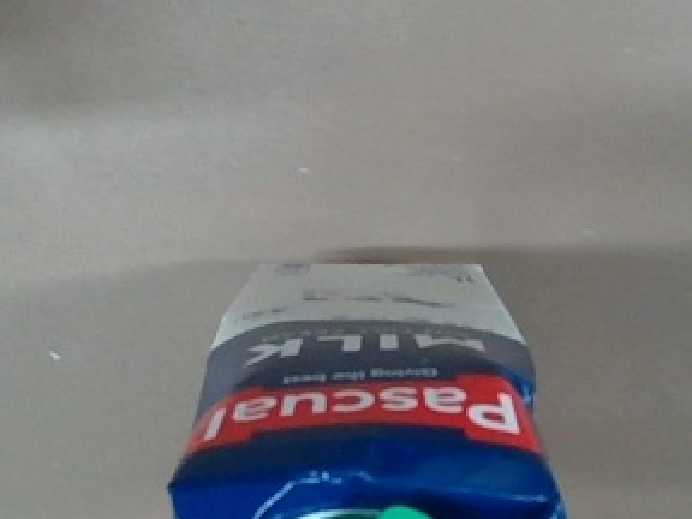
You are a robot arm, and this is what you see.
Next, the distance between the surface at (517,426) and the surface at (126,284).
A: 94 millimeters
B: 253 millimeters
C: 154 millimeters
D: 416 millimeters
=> B
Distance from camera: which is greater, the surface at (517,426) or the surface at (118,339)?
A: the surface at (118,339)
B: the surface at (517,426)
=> A
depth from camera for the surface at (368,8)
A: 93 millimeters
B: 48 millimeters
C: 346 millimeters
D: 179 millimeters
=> C
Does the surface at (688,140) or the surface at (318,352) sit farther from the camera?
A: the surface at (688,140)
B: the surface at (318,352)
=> A
